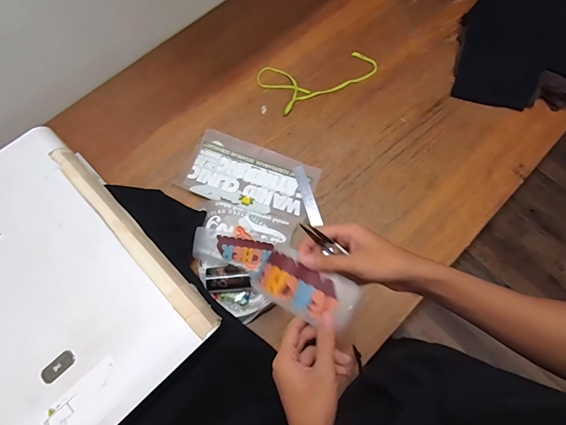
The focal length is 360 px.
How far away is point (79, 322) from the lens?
54.9 centimetres

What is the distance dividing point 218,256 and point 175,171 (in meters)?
0.25

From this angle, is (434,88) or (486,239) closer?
(434,88)

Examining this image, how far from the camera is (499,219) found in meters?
1.63

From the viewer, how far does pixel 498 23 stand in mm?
1027

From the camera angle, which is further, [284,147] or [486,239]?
[486,239]

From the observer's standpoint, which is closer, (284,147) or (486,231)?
(284,147)

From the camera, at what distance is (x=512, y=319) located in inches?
15.26

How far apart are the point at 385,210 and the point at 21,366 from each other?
695 mm

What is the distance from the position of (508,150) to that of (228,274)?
2.369 feet

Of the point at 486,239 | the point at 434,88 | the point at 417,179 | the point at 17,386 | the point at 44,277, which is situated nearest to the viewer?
the point at 17,386

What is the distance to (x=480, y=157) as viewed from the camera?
2.797 ft

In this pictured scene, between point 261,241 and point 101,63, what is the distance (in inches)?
32.94

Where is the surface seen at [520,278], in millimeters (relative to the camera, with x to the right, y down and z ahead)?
(1001, 280, 1524)

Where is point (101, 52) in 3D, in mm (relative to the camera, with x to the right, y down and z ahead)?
(-551, -485, 1099)

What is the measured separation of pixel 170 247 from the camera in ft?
2.36

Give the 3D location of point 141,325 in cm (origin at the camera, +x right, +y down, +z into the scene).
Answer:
(-21.8, 17.4, 55.6)

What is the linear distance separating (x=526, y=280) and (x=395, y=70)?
3.787ft

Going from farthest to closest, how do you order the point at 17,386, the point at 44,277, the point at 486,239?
the point at 486,239
the point at 44,277
the point at 17,386

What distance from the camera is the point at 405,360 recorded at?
0.56 m

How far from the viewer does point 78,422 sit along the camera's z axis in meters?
0.50

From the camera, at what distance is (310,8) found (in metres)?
0.98

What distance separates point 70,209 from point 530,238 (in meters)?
1.76
